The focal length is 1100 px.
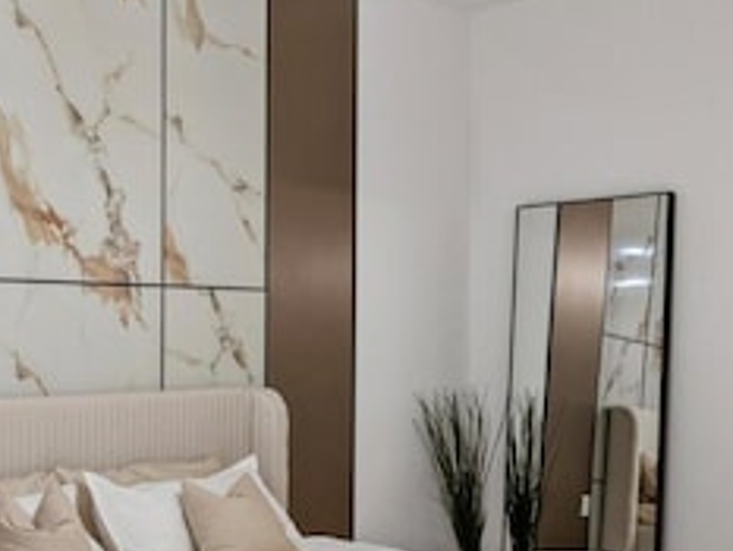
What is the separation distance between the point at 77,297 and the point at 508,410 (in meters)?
2.37

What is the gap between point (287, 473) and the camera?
466cm

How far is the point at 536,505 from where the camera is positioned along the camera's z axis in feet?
17.4

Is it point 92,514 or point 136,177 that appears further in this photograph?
point 136,177

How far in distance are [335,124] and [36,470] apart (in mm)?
2191

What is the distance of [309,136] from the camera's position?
4923 mm

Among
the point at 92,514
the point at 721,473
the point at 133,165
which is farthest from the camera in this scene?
the point at 721,473

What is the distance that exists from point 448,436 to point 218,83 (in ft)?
6.97

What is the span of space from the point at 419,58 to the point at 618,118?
943 mm

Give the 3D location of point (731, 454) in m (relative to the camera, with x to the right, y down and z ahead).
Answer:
(1.47, 0.76, 4.99)

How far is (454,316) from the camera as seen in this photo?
5.72 meters

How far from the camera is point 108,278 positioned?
13.2ft

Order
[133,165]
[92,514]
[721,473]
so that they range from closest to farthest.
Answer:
[92,514] → [133,165] → [721,473]

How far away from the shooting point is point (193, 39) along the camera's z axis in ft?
14.4

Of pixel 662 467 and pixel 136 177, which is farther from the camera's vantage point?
pixel 662 467

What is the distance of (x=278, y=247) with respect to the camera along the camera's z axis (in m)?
4.76

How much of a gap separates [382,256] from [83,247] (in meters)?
1.73

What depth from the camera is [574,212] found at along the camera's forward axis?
5416mm

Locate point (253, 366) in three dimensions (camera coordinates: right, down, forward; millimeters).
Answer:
(-482, 383, 4624)

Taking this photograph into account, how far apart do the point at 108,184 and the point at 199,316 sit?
68 cm

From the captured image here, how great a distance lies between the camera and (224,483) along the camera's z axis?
12.4 ft

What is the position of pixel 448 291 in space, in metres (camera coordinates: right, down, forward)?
(0.37, 0.08, 5.68)

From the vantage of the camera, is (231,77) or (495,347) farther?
(495,347)
